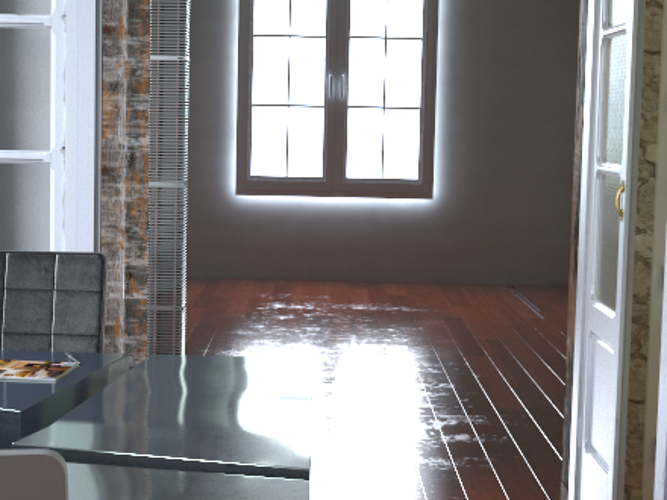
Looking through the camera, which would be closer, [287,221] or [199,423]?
[199,423]

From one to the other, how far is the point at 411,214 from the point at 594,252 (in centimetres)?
644

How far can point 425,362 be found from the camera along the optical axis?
730 cm

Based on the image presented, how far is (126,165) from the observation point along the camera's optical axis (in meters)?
4.26

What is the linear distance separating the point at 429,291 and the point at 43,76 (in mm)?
6093

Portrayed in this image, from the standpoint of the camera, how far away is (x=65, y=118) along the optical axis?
4239 millimetres

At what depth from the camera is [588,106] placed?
4490mm

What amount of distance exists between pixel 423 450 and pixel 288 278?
5.63 meters

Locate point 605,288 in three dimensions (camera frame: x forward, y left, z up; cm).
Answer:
(430, -86, -12)

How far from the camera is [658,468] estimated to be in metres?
3.49

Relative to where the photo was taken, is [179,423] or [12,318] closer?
[179,423]

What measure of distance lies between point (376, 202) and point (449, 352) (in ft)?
11.0

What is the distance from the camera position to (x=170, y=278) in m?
4.30

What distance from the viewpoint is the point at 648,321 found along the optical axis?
4.67 m

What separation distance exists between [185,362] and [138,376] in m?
0.22

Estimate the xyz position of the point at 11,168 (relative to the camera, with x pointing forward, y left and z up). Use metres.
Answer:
(4.62, 1.12, 0.28)

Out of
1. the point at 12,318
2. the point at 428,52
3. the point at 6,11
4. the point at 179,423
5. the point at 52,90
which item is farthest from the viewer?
the point at 428,52

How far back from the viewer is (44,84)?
4588 mm

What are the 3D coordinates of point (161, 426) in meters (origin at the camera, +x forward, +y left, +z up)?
(2.79, 0.36, -0.37)

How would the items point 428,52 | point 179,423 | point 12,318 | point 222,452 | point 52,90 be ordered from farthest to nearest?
point 428,52 → point 52,90 → point 12,318 → point 179,423 → point 222,452

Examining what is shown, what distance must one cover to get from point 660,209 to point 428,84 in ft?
20.2

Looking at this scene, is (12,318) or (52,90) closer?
(12,318)

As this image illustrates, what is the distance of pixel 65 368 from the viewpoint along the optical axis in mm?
3350
